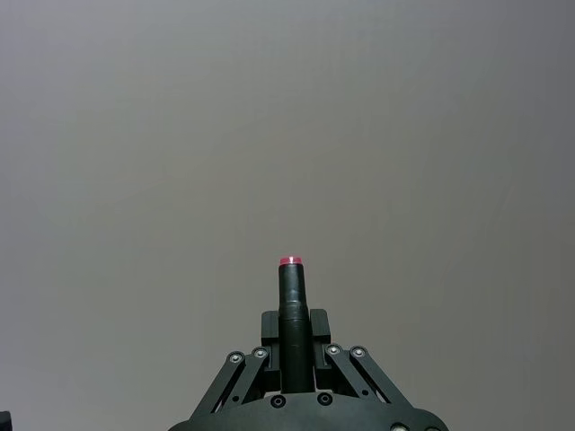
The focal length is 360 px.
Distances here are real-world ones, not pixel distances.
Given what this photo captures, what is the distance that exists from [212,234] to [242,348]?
10.8 centimetres

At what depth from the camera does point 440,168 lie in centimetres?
26.2

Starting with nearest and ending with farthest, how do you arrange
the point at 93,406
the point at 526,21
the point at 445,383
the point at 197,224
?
the point at 526,21
the point at 445,383
the point at 197,224
the point at 93,406

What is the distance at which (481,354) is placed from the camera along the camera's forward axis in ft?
0.867

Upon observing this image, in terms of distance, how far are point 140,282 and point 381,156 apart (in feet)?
0.844

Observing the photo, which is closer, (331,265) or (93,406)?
(331,265)

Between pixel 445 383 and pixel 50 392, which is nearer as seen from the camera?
pixel 445 383

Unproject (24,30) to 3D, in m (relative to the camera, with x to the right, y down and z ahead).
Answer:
(-0.275, -0.197, 0.371)

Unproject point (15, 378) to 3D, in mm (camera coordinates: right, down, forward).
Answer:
(-318, 193, 415)

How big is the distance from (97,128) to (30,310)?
0.225 metres

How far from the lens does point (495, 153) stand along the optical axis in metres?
0.251

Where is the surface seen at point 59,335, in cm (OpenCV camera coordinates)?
(-25.0, 13.3, 38.9)

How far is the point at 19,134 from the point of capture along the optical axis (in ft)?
1.265

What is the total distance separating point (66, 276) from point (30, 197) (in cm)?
9.7

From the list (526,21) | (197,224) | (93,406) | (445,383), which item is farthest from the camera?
(93,406)

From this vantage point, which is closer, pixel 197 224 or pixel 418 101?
pixel 418 101

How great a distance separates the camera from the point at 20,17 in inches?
14.60

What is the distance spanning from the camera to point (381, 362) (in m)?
0.287

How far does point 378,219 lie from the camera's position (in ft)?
0.913

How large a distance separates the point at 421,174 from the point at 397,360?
0.489 feet

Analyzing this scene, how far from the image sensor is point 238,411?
10.5 centimetres

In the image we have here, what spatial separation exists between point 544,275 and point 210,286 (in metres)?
0.266

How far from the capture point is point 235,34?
0.298m
